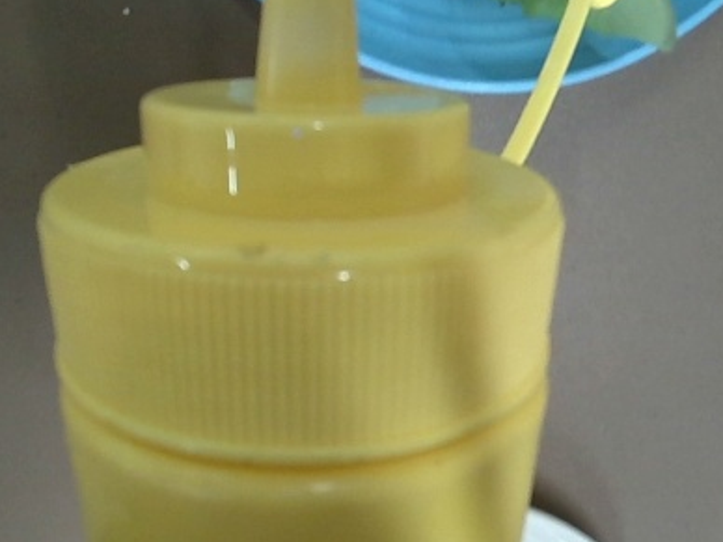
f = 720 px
distance camera the spot at (274, 101) -> 9.9 cm
Which of the blue plate at (401, 23) and the bottle at (300, 420) is the camera farther from? -> the blue plate
Report the depth value at the spot at (548, 133). -> 23.8 cm
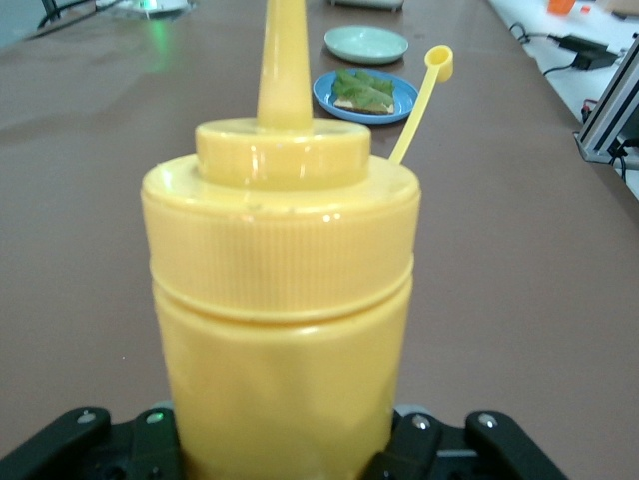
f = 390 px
distance camera the spot at (106, 146) -> 57.7 cm
Which of the spot at (427, 40) and the table at (499, 300) is the camera farther from? -> the spot at (427, 40)
Report the depth value at the spot at (259, 31). -> 97.7 cm
